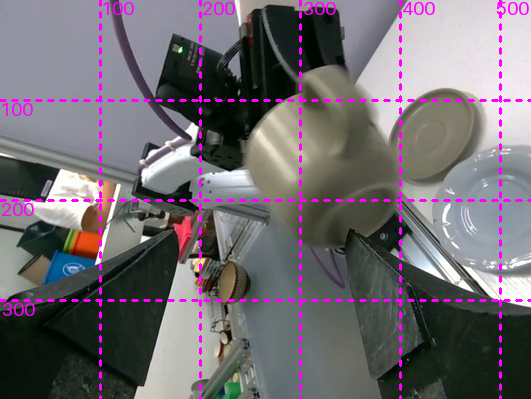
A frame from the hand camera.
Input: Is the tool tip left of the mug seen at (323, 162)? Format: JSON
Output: {"answer": true}
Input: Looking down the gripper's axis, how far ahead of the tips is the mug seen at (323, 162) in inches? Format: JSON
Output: {"answer_in": 0.6}
